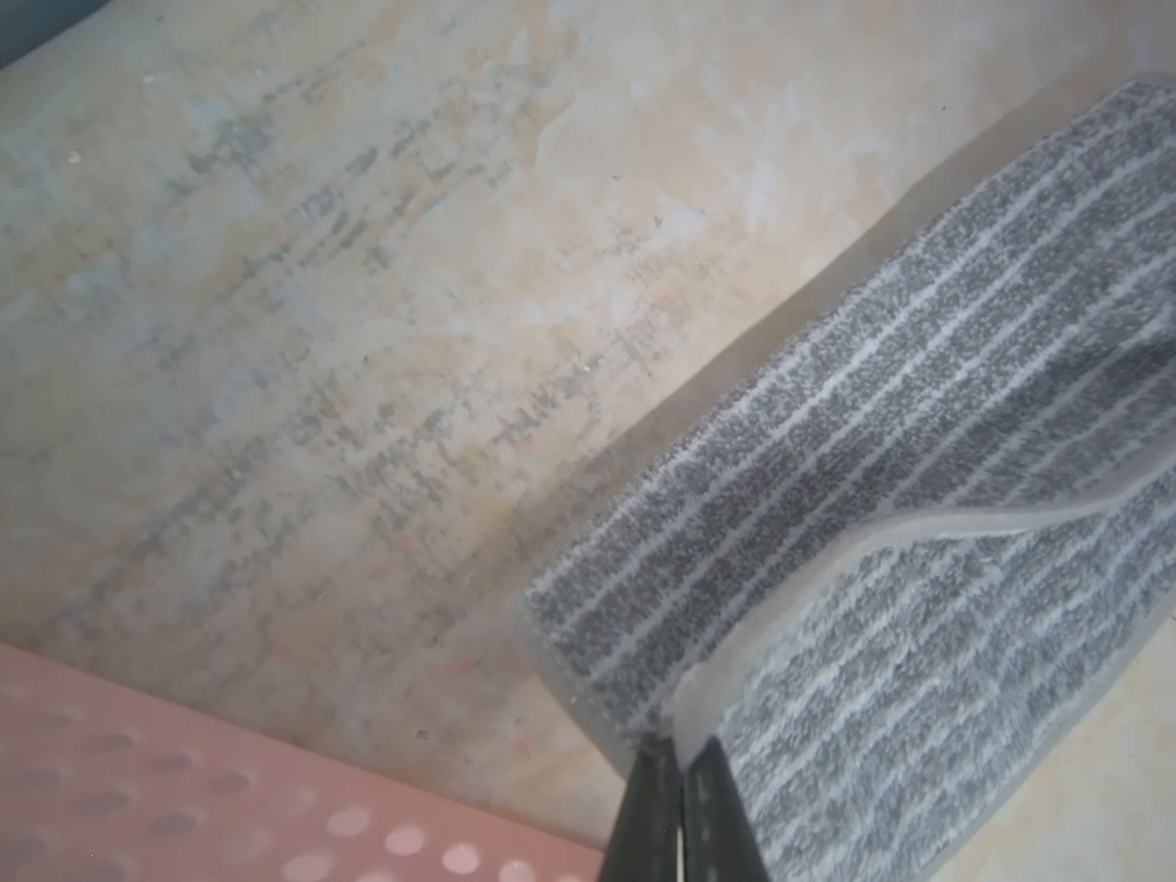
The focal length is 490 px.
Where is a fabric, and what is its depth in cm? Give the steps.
Pixel: (880, 577)
Endpoints: (814, 322), (1122, 663)
Size in the image = √((1122 - 814)² + (663 - 322)²) = 460 px
Real size ≈ 14.0 cm
Distance = focal length · real size / size in the image = 490 · 14.0 / 460 = 14.9 cm
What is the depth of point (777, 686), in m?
0.142
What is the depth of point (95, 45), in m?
0.143
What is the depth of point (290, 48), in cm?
14.9
